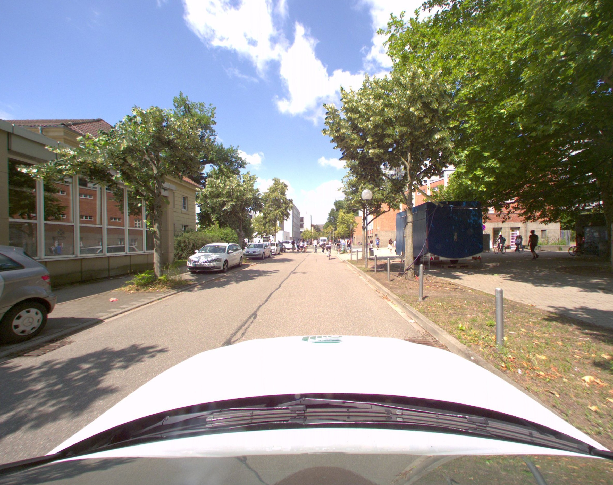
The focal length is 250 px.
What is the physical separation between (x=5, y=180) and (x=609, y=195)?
24.8 m

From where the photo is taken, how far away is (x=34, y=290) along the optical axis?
4.35 metres

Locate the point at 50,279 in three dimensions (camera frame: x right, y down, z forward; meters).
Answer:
(-4.54, 0.65, 4.69)

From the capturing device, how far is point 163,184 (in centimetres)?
892

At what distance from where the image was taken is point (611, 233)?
8.15 m

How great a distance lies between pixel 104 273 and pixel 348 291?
33.1ft

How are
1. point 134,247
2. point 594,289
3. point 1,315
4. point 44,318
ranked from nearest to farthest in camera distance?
point 1,315 < point 44,318 < point 594,289 < point 134,247

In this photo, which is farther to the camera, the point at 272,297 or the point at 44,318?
the point at 272,297

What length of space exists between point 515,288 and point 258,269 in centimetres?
1148

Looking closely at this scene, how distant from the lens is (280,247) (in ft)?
97.9

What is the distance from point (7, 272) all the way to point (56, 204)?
1483 cm

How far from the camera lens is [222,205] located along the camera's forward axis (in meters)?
17.6

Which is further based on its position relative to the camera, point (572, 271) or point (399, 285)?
point (572, 271)

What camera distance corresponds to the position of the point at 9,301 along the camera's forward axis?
4.03 meters

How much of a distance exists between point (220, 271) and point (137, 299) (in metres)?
6.26

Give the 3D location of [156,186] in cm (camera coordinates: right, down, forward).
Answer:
(-513, -189, 886)

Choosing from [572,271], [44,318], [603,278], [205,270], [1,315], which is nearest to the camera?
[1,315]

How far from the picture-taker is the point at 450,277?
8.42 metres

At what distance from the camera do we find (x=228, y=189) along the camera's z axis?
54.7 feet

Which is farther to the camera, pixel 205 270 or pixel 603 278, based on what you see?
pixel 205 270

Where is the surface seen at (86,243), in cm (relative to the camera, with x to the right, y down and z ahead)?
(-959, 2, 1145)

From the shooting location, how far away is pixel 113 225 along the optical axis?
13.8 m

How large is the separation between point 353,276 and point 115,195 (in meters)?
14.2
